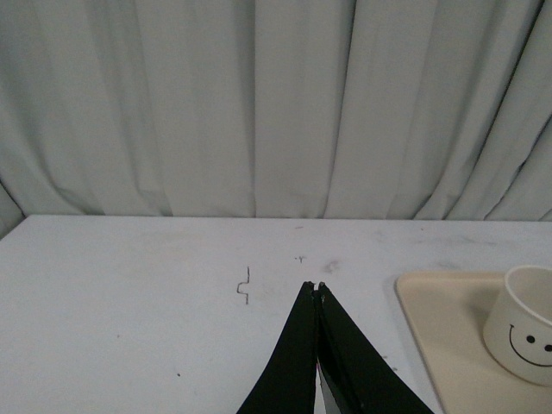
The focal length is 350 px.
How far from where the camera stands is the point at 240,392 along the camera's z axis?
0.334 meters

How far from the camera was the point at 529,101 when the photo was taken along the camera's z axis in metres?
0.471

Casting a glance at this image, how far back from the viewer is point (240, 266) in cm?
50.4

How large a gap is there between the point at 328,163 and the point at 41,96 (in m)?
0.418

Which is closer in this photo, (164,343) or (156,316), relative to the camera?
(164,343)

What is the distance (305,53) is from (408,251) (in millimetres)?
331

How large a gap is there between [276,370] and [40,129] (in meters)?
0.582

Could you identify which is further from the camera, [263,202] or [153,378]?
[263,202]

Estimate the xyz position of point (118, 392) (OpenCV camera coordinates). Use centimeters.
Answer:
(-15.4, 17.6, 33.3)

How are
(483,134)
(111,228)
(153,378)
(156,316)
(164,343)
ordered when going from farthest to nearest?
(111,228) > (483,134) > (156,316) > (164,343) > (153,378)

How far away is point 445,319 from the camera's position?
1.368 feet

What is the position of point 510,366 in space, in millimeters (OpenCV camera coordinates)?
(240, 158, 350)

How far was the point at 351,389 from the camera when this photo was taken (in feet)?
0.208

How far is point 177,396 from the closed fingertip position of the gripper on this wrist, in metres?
0.296

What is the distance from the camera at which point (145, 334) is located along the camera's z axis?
39.5 cm

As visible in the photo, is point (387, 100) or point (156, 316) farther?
point (387, 100)

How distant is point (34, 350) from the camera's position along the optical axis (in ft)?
1.233

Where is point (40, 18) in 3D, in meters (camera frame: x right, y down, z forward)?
(-0.280, -0.230, 0.407)

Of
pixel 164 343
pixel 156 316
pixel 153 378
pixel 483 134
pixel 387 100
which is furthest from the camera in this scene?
pixel 483 134

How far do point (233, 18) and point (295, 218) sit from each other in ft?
1.084

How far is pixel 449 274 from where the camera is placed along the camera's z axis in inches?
18.92

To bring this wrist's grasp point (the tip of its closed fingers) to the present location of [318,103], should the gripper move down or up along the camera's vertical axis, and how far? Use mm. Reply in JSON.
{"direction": "up", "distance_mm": 170}

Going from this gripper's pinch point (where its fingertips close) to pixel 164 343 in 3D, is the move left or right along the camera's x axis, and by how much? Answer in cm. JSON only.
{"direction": "left", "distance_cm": 13.4}

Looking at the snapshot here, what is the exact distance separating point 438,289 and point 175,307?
13.72 inches

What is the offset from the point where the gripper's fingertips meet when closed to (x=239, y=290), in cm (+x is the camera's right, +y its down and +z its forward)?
(-5.8, 8.3, 36.0)

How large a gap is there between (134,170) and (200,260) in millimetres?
179

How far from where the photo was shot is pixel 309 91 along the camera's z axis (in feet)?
1.507
